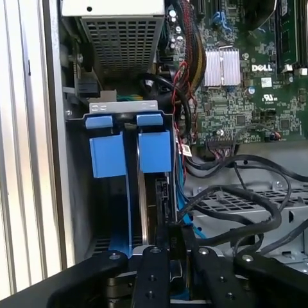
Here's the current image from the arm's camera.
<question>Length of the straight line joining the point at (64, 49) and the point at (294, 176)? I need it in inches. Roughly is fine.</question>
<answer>Close to 12 in.</answer>
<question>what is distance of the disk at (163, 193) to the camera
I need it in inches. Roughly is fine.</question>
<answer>It's about 7 in away.</answer>
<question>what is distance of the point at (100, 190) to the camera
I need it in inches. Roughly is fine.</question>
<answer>The camera is 11 in from the point at (100, 190).</answer>
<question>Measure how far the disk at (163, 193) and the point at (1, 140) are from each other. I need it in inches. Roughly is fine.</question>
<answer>About 9 in apart.</answer>
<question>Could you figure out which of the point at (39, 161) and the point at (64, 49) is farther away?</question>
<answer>That would be the point at (39, 161).</answer>
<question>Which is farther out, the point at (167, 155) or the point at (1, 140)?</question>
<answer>The farther one is the point at (1, 140).</answer>
